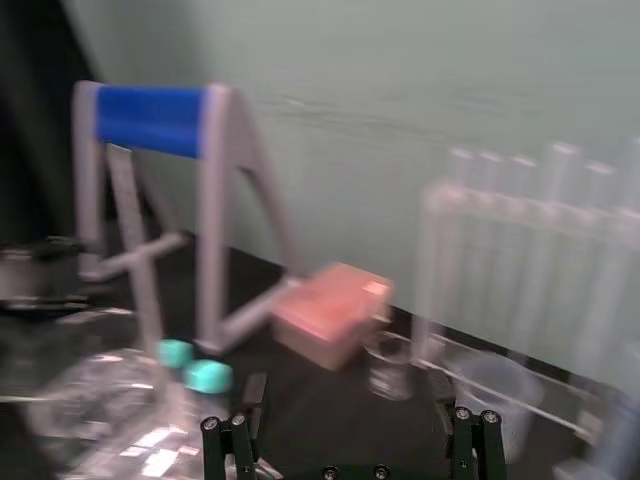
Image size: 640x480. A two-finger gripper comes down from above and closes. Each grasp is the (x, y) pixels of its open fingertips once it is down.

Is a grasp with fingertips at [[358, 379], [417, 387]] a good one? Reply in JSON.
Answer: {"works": true}

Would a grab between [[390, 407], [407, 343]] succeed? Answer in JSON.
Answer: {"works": false, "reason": "blocked"}

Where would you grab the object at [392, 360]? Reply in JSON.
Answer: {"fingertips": [[355, 368], [422, 375]]}

